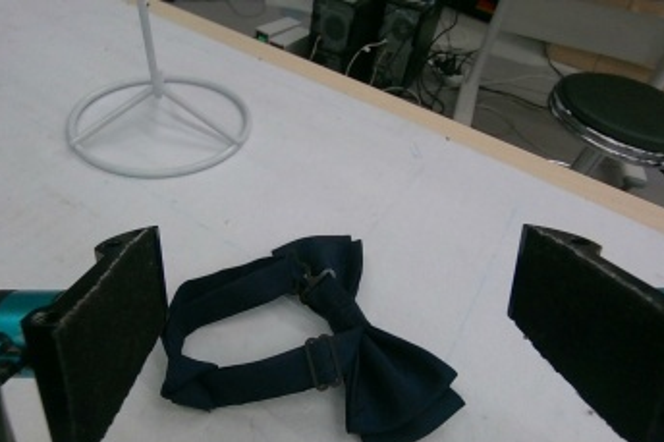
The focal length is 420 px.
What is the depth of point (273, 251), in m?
0.242
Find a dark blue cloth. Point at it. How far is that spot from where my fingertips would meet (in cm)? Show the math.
Where the fingertips would meet: at (326, 255), depth ≈ 11.2 cm
Dark blue cloth: at (396, 379), depth ≈ 18.3 cm
Forward = object depth - fingertip depth = 18.3 - 11.2 = 7.1 cm
Right of the fingertips ≈ 3.7 cm
Down from the fingertips ≈ 5.8 cm
Straight-line distance = √(forward² + right² + down²) = √(7.1² + 3.7² + 5.8²) = 9.9 cm
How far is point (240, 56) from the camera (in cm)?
41.8
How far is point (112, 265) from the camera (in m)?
0.076
